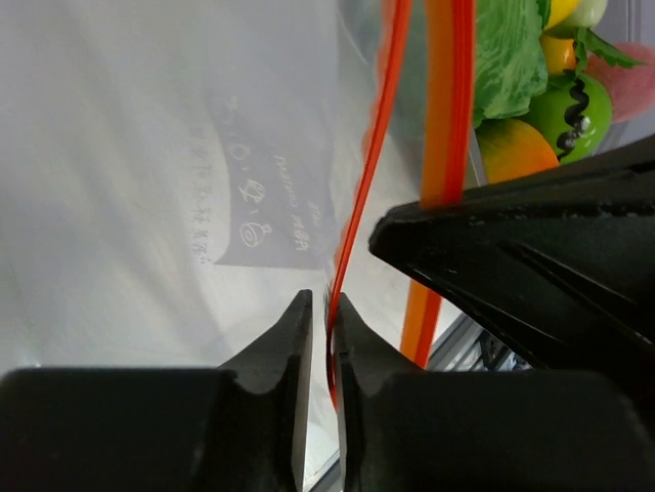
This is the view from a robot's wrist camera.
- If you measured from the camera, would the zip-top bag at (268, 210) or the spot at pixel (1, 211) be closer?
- Should be the spot at pixel (1, 211).
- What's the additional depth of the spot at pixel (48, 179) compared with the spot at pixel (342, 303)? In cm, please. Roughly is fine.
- The spot at pixel (48, 179) is 5 cm farther back.
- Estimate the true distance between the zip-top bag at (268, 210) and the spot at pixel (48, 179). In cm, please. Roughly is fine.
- 12 cm or so.
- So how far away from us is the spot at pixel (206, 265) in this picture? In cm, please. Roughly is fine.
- Close to 24 cm.
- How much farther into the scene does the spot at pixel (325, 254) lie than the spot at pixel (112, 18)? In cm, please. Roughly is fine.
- About 11 cm.
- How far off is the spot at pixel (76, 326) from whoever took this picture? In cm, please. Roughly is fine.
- Roughly 20 cm.
